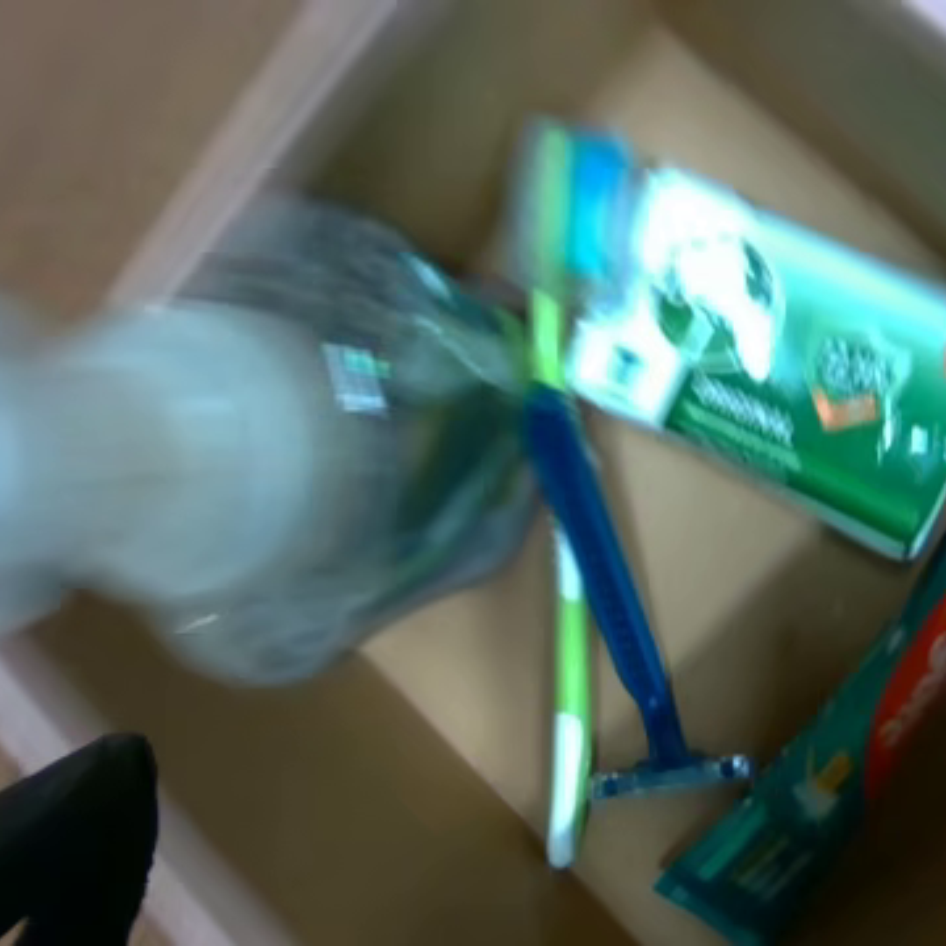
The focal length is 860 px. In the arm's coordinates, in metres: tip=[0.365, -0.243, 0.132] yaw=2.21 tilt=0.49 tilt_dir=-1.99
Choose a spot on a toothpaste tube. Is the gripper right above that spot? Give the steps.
Toothpaste tube: pixel (742, 878)
Going straight down, the gripper lands at: (691, 590)
Offset right in the image: about 0.015 m
Offset up in the image: about -0.072 m
Image right, in the arm's axes = (cos(yaw), sin(yaw)) = (cos(2.21), sin(2.21)) = (-0.597, 0.803)
Image up, in the arm's axes = (-sin(yaw), cos(yaw)) = (-0.803, -0.597)
Move = offset right * image right + offset up * image up = 0.015 * (-0.597, 0.803) + (-0.072) * (-0.803, -0.597) = (0.049, 0.055) m
Goal = tip + move = (0.365, -0.243) + (0.049, 0.055) = (0.414, -0.188) m
Length of the move = sqrt(0.049^2 + 0.055^2) = 0.074 m
Lined up (within 0.02 m)? 0.074 >= 0.02, so no
